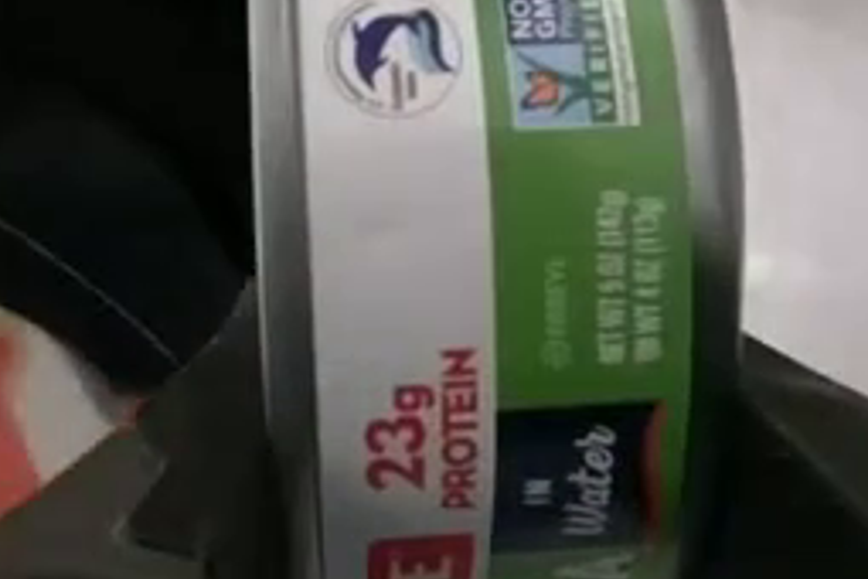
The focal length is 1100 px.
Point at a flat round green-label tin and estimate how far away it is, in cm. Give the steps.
Position in the image: (498, 209)
Edge pixels: (256, 215), (739, 210)
Size in the image = √((739 - 256)² + (215 - 210)²) = 483 px
Actual size ≈ 3.4 cm
Distance = focal length · actual size / size in the image = 1100 · 3.4 / 483 = 7.7 cm
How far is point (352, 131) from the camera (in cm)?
7.5
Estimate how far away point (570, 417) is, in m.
0.076
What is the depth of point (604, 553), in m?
0.082
